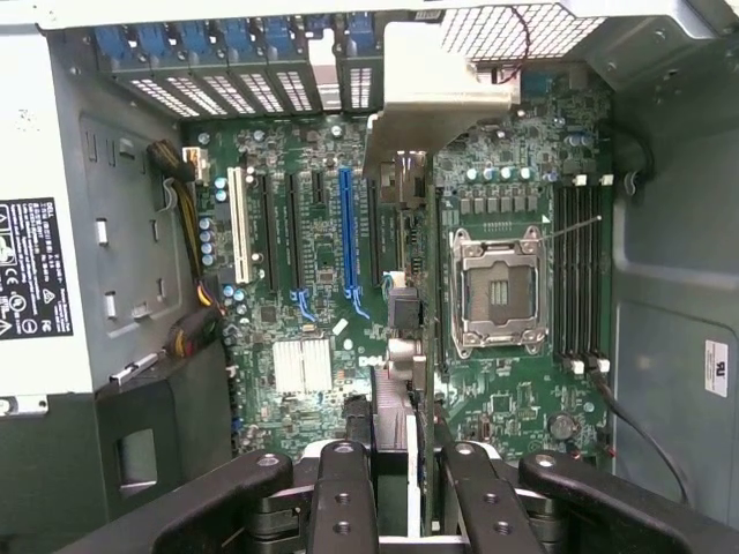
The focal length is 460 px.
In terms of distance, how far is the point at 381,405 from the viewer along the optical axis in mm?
136

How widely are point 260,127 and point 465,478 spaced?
311 mm

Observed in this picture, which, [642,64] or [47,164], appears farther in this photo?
[642,64]

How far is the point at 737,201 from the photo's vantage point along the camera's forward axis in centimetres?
23.9

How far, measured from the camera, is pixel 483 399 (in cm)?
36.9

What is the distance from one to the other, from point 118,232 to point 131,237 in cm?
1.4

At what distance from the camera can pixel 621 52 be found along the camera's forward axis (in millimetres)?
262

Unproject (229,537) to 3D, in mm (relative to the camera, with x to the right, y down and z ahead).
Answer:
(-28, 51, 91)

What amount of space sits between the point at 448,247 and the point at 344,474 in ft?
0.90

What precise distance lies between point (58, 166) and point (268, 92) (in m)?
0.13

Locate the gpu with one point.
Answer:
(398, 394)

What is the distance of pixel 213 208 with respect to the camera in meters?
0.35

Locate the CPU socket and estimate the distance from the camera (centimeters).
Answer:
[499, 290], 35.6 centimeters

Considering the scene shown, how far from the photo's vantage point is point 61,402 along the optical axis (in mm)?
215

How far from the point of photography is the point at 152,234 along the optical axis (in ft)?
0.95

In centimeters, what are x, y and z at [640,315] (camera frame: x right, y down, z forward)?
(19.9, 2.4, 32.9)

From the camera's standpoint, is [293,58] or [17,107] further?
[293,58]

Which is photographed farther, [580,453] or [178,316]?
[580,453]

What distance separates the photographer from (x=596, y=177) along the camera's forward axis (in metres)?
0.34
